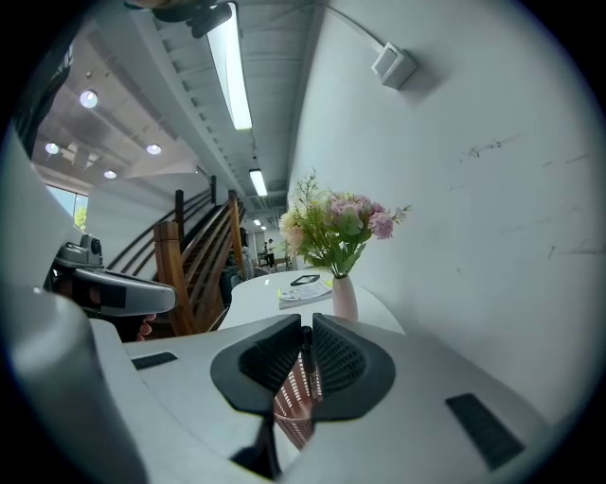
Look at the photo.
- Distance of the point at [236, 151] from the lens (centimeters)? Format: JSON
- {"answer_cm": 224.7}
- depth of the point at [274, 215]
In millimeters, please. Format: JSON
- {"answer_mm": 3830}
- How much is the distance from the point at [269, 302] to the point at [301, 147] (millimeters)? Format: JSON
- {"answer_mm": 1510}
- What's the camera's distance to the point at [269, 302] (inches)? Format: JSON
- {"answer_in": 22.9}
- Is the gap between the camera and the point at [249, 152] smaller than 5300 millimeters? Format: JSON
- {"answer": true}
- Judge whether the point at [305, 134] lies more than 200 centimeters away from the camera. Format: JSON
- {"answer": false}
